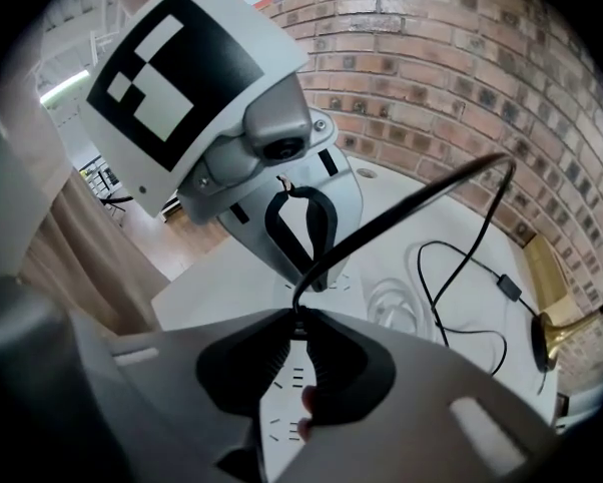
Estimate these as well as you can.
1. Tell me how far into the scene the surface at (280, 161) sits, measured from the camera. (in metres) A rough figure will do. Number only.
0.08
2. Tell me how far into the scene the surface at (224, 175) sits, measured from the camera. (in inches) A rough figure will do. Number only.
3
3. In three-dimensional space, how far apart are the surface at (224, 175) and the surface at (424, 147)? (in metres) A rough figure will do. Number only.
0.48
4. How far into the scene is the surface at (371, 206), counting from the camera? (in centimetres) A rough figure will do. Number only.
27
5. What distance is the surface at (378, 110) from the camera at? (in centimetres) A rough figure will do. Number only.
31
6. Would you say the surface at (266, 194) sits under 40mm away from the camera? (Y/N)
N
